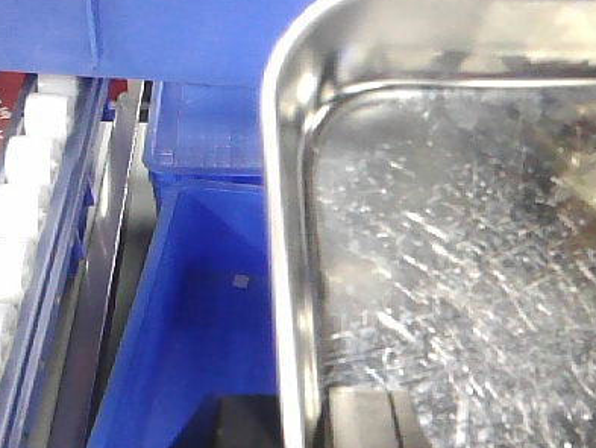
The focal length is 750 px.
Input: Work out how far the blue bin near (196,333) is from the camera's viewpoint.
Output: 34.8in
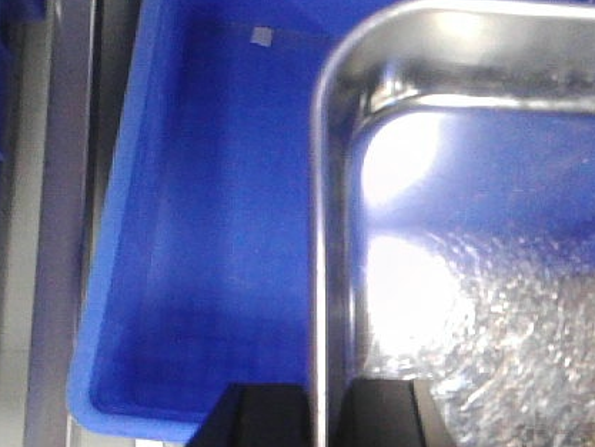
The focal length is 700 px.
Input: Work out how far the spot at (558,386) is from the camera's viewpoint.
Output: 6.5in
